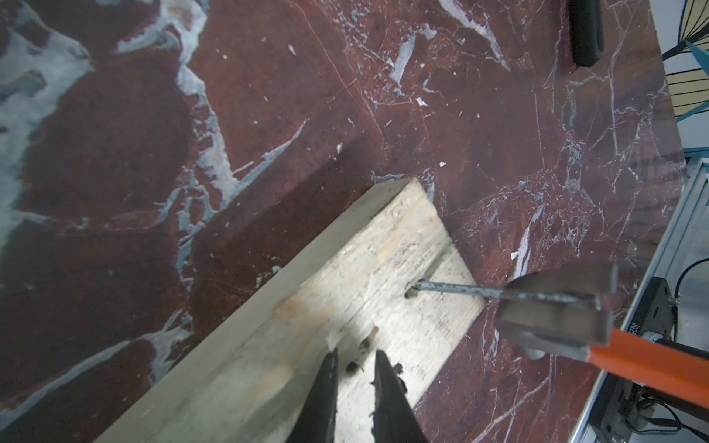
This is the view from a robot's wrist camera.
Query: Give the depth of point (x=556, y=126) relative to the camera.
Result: 22.4 cm
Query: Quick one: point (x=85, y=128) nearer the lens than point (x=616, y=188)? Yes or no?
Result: yes
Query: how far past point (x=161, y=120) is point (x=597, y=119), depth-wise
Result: 14.8 cm
